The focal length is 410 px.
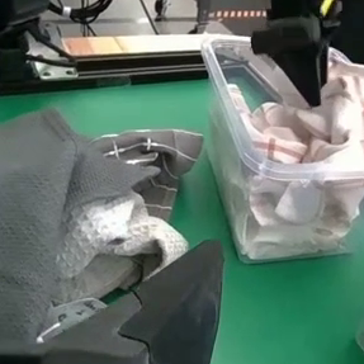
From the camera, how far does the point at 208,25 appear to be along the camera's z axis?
3.115m

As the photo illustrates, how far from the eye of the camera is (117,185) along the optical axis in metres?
0.324

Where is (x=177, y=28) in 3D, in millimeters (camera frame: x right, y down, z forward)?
(-22, -1064, 2918)

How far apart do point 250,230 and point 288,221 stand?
3.8 cm

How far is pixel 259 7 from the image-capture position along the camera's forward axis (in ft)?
11.190

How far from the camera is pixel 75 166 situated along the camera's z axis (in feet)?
1.006

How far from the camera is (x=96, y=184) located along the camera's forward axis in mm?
314

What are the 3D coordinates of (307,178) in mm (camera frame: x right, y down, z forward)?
(105, -3, 330)

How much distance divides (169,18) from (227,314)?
2943mm

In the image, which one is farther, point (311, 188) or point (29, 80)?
point (29, 80)

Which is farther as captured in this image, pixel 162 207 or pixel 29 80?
pixel 29 80

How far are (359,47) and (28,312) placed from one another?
1.998 m

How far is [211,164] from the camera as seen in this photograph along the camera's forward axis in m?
0.535

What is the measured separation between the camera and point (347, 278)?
0.420m

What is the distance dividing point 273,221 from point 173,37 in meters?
0.536

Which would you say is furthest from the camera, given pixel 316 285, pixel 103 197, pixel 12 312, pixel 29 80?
pixel 29 80

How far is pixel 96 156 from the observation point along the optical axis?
327 mm
